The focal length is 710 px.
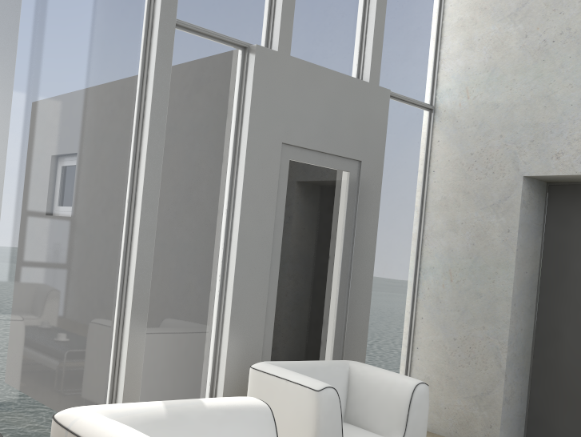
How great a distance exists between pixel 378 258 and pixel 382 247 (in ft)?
0.31

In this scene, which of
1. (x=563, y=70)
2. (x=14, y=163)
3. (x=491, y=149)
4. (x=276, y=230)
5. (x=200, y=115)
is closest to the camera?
(x=14, y=163)

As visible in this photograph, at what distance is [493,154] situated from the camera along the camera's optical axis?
5.60 metres

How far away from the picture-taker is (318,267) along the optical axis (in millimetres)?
5178

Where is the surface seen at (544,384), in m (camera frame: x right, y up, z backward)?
(1.97, -1.28, -5.43)

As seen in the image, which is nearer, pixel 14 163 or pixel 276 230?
pixel 14 163

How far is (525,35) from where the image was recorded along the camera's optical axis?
551cm

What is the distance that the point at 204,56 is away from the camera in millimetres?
4591

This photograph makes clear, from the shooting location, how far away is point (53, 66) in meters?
3.94

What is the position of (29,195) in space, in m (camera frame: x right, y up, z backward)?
(-1.42, 0.12, -3.86)

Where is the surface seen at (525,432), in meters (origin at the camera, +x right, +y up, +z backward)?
(1.85, -1.68, -5.51)

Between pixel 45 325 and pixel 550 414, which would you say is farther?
pixel 550 414

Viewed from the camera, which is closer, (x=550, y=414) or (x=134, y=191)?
(x=134, y=191)

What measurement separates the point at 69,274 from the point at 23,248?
30 centimetres

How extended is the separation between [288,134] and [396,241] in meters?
1.52

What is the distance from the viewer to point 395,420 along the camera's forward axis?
3927mm

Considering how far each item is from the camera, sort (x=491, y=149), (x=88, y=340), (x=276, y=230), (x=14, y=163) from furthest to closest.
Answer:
(x=491, y=149), (x=276, y=230), (x=88, y=340), (x=14, y=163)

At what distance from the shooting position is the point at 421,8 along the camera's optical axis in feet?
19.7

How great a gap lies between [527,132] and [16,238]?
146 inches

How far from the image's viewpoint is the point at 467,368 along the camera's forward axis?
5.56m

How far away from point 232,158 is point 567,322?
2.83 meters

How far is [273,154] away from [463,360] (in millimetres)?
2293

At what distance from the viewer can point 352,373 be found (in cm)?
431
